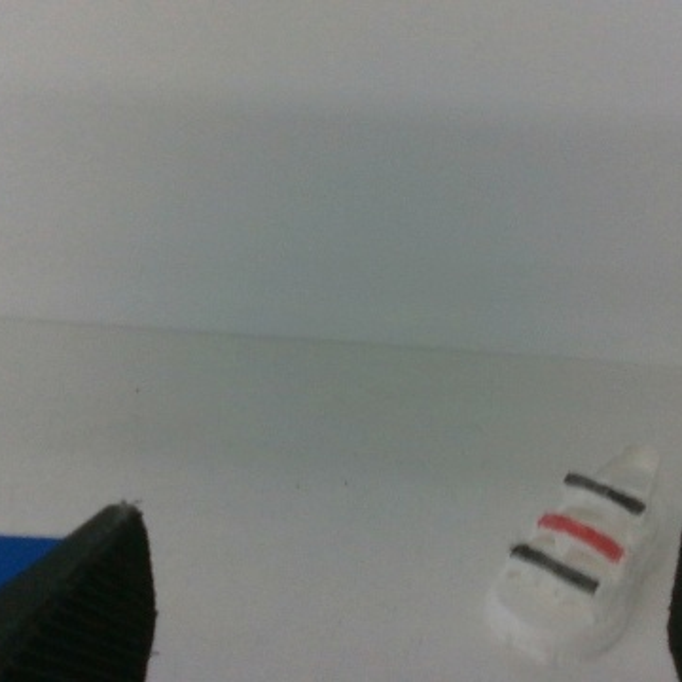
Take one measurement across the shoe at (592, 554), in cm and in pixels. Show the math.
Real size: about 6.1 cm
Endpoints: (535, 525), (642, 579)
Size in pixels = sqrt((642 - 535)^2 + (579 - 525)^2) = 120 px
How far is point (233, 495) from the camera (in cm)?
46.2
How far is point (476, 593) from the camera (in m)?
0.41
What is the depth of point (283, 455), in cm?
50.5
